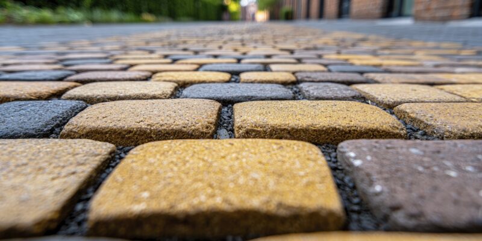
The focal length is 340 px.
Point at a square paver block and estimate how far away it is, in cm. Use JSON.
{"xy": [314, 121], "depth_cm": 33.7}
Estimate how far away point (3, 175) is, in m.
0.247
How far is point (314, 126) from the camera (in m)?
0.327
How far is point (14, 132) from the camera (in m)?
0.324
